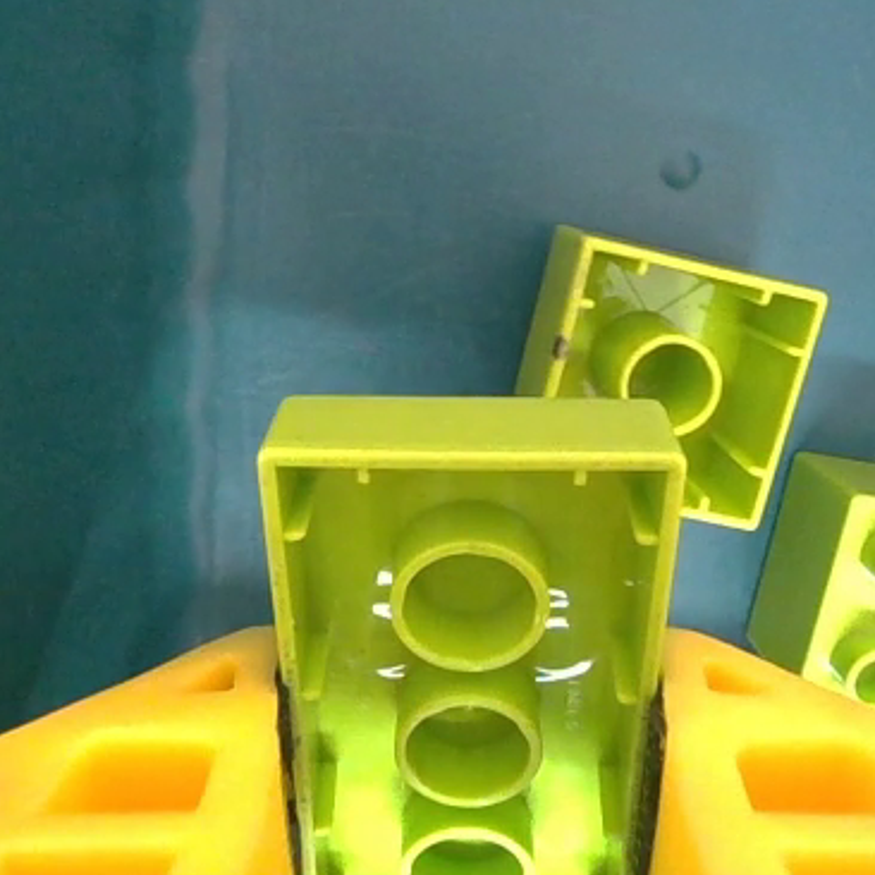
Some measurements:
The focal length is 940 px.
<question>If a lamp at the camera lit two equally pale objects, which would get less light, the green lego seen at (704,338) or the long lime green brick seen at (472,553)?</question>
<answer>The green lego</answer>
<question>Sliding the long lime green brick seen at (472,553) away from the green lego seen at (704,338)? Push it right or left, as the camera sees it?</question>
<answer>Left</answer>
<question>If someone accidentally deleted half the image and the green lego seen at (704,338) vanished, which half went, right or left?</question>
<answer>Right</answer>
